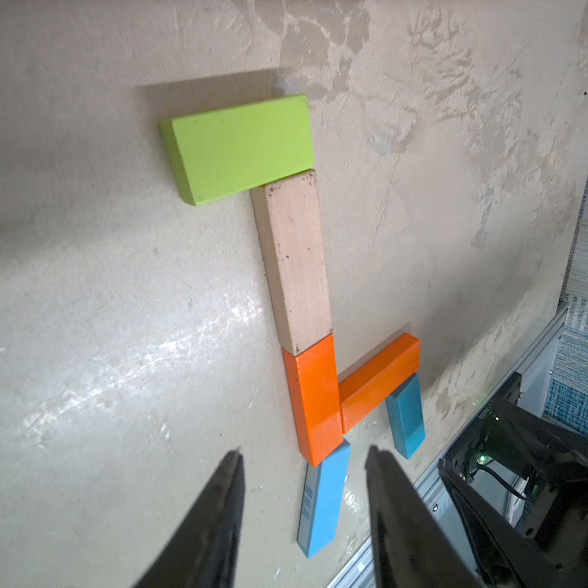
the blue block at 326,475 from gripper fingertips: 16.1 cm.
the orange block at 390,368 from gripper fingertips: 16.6 cm.
the green block at 235,148 from gripper fingertips: 10.6 cm.
the tan wooden block at 285,200 from gripper fingertips: 10.0 cm.
